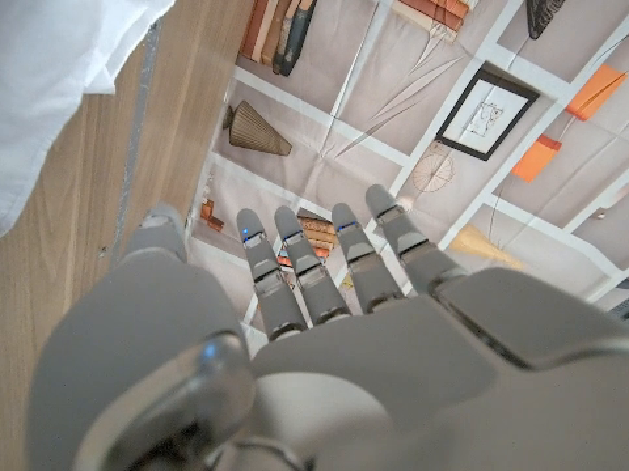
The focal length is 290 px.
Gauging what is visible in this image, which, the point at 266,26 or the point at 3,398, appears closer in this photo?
the point at 3,398

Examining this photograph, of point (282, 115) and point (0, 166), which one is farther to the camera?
point (282, 115)

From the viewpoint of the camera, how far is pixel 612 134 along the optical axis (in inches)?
19.65

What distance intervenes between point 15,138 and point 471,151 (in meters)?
0.567

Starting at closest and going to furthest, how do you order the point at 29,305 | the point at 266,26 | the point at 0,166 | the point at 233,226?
the point at 0,166 → the point at 29,305 → the point at 266,26 → the point at 233,226

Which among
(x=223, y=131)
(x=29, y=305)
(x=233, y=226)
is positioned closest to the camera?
(x=29, y=305)

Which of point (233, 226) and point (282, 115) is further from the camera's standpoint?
point (233, 226)

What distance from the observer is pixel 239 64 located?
1.614ft

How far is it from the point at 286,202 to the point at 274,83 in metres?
0.195

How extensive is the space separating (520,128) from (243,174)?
1.534 feet

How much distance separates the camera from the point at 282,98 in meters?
0.504

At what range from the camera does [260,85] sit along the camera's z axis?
499mm

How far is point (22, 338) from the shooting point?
0.849ft

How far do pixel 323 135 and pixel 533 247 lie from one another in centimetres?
43.7

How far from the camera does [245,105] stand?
20.19 inches

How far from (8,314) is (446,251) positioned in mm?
651

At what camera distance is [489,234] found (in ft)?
1.917

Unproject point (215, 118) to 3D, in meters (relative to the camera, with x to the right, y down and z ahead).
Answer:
(-0.177, -0.189, 0.503)

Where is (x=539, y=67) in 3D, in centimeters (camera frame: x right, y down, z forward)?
(32.0, -22.2, 47.0)

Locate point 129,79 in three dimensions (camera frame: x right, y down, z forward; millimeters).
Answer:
(-176, -136, 262)

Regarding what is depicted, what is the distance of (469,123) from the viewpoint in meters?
0.504

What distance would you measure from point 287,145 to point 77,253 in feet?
1.185

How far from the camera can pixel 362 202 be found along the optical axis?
0.571 metres
